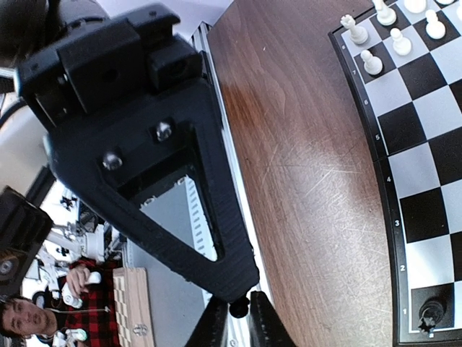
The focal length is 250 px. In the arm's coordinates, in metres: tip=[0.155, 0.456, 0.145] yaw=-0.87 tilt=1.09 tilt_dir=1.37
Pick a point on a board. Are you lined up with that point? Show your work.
Board: at (409, 104)
Going straight down, the gripper lands at: (360, 273)
Offset right in the image ≈ 0.071 m
Offset up in the image ≈ 0.114 m
Image right, in the arm's axes = (cos(yaw), sin(yaw)) = (cos(-0.87), sin(-0.87)) = (0.645, -0.764)
Image up, in the arm's axes = (-sin(yaw), cos(yaw)) = (0.764, 0.645)
Move = offset right * image right + offset up * image up = 0.071 * (0.645, -0.764) + 0.114 * (0.764, 0.645) = (0.133, 0.019) m
Goal = tip + move = (0.155, 0.456) + (0.133, 0.019) = (0.288, 0.475) m
Distance to move = sqrt(0.133^2 + 0.019^2) = 0.134 m
Lined up (within 0.02 m)? 0.134 >= 0.02, so no
